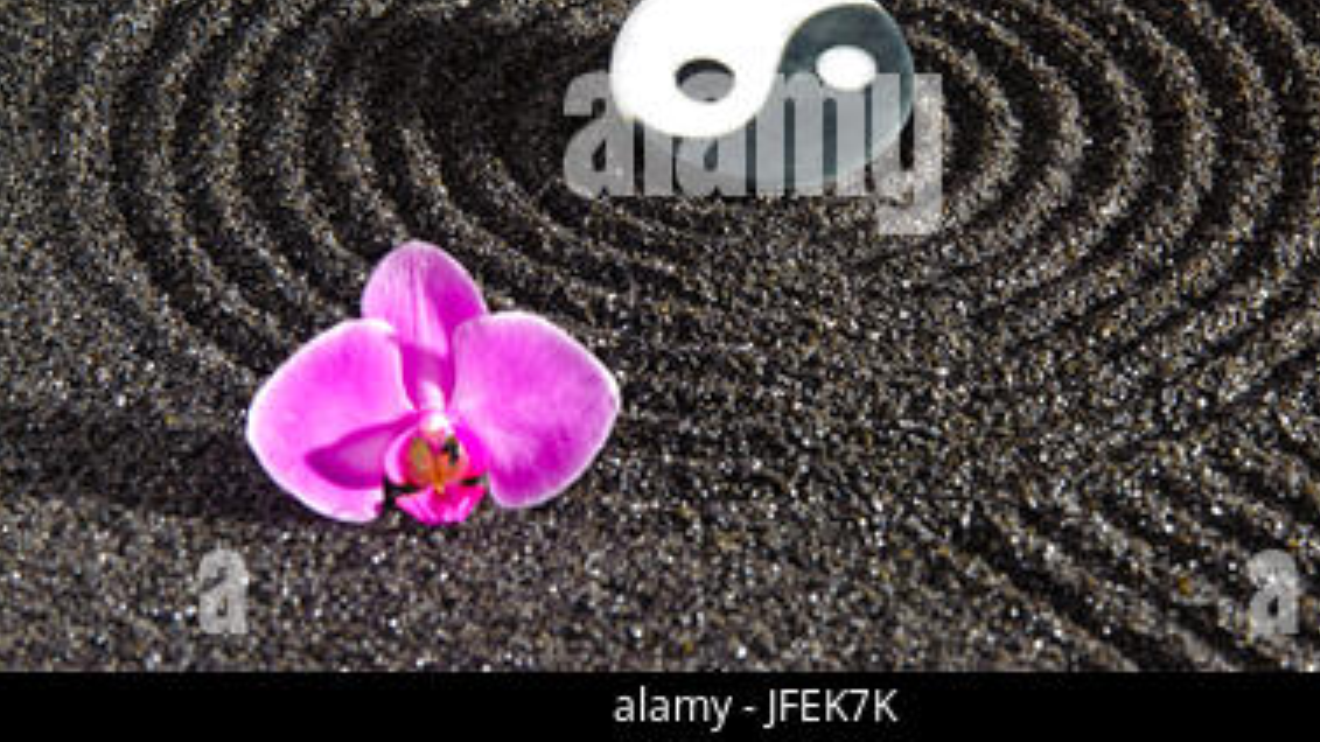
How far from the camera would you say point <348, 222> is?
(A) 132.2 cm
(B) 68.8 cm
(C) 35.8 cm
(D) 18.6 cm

B

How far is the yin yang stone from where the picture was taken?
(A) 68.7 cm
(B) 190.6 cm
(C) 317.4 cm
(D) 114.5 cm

A

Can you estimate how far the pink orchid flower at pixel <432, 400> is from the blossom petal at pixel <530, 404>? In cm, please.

1.9 cm.

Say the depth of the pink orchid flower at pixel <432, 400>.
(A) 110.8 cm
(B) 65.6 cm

B

